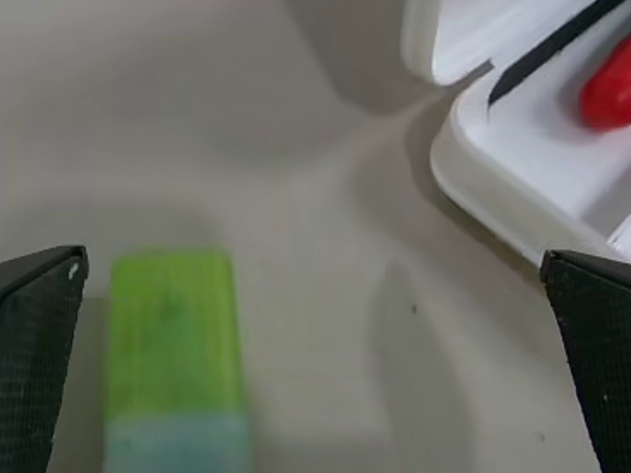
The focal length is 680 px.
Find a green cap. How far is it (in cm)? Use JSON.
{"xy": [174, 353], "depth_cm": 12.2}
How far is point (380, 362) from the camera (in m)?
0.146
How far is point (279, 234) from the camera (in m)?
0.163
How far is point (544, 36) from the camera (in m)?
0.191
